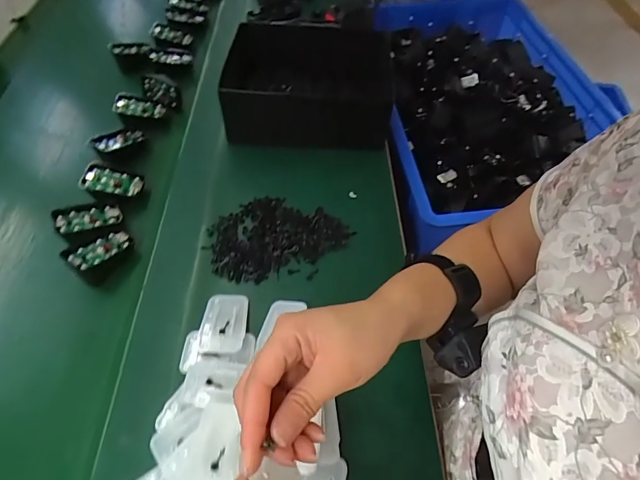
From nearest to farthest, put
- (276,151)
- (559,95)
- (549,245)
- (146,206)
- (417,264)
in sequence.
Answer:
1. (549,245)
2. (417,264)
3. (146,206)
4. (276,151)
5. (559,95)

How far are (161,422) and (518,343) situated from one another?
0.308m

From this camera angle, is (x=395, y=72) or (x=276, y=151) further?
(x=395, y=72)

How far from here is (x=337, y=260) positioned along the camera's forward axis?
468 millimetres

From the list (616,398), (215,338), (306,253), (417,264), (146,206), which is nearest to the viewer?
(616,398)

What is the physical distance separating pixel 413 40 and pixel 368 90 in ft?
0.500

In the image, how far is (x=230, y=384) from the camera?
0.367m

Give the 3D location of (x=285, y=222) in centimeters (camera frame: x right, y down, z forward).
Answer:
(-4.2, -2.1, 49.0)

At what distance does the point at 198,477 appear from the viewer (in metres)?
0.317

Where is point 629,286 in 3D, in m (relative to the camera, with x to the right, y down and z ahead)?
(0.158, 0.024, 0.203)

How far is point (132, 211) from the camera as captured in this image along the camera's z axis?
0.504 metres

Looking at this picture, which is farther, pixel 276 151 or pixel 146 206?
pixel 276 151

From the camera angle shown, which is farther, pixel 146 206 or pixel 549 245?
pixel 146 206

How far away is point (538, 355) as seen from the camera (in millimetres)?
218

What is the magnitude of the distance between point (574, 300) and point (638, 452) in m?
0.077

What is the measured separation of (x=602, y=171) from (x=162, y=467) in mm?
385

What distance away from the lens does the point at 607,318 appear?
0.209 meters

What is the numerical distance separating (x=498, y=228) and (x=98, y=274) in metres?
0.432

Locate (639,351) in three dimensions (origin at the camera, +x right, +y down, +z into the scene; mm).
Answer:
(151, 53, 188)

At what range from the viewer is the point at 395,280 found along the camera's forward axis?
0.308 metres

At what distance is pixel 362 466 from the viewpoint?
34.6cm

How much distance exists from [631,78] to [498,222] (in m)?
1.698

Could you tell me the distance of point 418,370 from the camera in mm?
378
